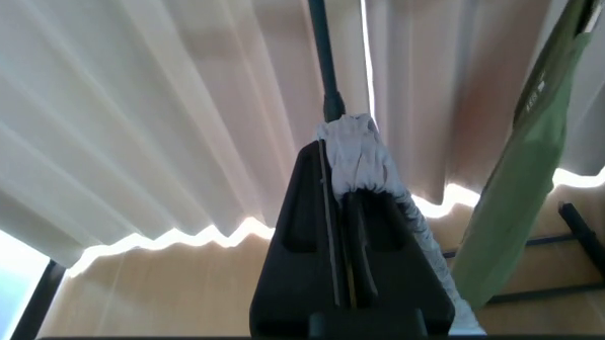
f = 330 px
[request] I want to know how far point (101, 227) is from the camera.
1: 1288 mm 2: 652 mm
[reply] 1
[request] does the camera sit more than 400 mm from point (563, 257)
1: No 2: Yes
[reply] 2
[request] How much deeper does point (84, 319) sit in the image than point (60, 178)?
1: 73 mm 2: 164 mm 3: 109 mm 4: 245 mm
[reply] 4
[request] I need to know which is nearer the camera, point (190, 256) or point (224, 41).
1: point (224, 41) 2: point (190, 256)
[reply] 1
[request] Tell me how far it is between point (190, 256) and point (224, 41).
1: 1880 mm 2: 3619 mm 3: 977 mm
[reply] 3
[request] What distance separates point (117, 205) from the camera?
1: 1746 mm 2: 525 mm 3: 784 mm 4: 1170 mm
[reply] 4
